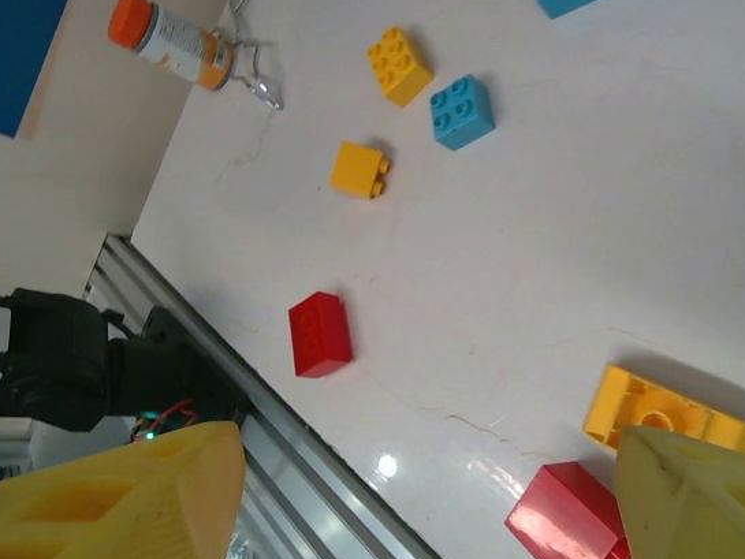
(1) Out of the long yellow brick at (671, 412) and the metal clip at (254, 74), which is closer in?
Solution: The long yellow brick, by the look of it.
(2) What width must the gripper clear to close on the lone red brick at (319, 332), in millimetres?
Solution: That'd be about 39 millimetres.
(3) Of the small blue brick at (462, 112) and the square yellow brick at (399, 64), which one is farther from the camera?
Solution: The square yellow brick, it's more distant.
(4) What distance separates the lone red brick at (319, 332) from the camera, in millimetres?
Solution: I'd say 343 millimetres.
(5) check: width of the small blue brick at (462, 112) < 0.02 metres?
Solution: no
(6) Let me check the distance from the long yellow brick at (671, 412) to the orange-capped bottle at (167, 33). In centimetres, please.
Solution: My estimate is 53.9 centimetres.
